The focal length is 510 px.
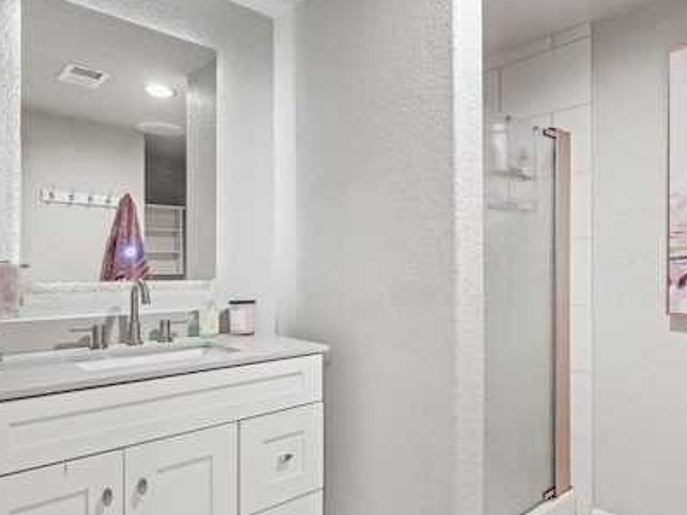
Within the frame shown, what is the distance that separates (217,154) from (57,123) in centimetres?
52

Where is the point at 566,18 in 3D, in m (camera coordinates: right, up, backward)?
(1.00, 1.07, -2.19)

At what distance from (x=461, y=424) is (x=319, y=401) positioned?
53 cm

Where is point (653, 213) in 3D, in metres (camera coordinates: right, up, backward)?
(1.29, 0.18, -1.96)

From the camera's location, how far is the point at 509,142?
196 centimetres

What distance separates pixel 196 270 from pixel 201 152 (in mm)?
463

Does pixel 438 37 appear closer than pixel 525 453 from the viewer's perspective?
Yes

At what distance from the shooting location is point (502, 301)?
76.4 inches

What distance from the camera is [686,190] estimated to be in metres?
1.83

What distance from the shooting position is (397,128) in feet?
5.61

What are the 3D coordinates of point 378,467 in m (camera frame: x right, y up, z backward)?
(0.13, -0.74, -1.77)

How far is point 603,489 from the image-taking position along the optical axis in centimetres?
211

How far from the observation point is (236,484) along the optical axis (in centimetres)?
158

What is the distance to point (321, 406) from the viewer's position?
1.80 metres

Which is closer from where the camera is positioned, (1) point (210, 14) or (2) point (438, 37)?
(2) point (438, 37)

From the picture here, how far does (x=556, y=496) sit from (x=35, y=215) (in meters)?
2.29

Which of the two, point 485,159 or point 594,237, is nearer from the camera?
point 485,159

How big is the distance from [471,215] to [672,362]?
114 centimetres

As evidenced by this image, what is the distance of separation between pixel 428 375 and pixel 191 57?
1524 mm

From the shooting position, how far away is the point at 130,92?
2.03 meters

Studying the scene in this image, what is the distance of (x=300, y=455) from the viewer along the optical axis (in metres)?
1.73
